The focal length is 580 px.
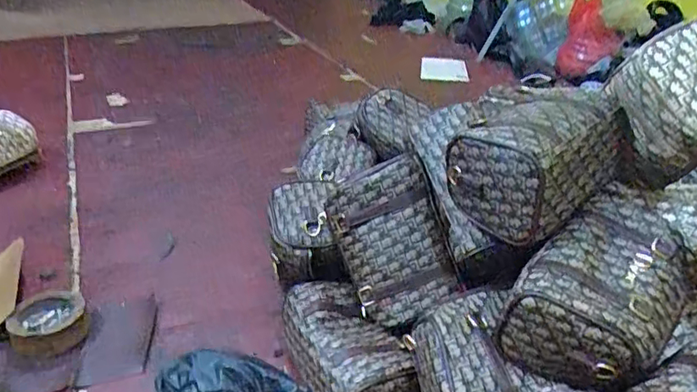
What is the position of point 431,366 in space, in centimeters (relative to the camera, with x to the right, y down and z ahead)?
(9.1, 18.8, 63.4)

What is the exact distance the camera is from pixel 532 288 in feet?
1.922

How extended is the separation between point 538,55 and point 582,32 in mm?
200

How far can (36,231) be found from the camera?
3.459 ft

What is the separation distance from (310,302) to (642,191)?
47.5 centimetres

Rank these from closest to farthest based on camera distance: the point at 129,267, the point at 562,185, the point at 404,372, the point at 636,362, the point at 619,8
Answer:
the point at 636,362
the point at 562,185
the point at 404,372
the point at 129,267
the point at 619,8

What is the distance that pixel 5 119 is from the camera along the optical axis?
4.321 feet

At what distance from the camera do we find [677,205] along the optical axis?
73.9 cm

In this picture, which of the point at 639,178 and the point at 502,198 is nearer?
the point at 502,198

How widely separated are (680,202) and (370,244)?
402 mm

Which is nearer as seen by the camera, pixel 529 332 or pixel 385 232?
pixel 529 332

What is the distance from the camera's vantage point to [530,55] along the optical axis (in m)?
2.505

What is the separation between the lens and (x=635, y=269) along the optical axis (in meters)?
0.618

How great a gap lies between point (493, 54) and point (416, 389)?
91.66 inches

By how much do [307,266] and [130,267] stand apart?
411 mm

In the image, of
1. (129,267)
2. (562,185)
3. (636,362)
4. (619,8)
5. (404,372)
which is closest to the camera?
(636,362)

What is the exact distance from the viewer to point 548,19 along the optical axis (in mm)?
2477

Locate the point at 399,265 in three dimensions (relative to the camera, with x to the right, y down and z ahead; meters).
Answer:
(0.069, 0.093, 0.774)

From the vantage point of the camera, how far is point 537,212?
0.615 metres

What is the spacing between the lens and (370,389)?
68.9 cm

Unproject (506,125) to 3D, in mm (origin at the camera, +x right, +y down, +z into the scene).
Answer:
(179, -80, 652)

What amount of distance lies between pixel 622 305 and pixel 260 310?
56.5 centimetres

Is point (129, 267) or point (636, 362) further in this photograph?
point (129, 267)
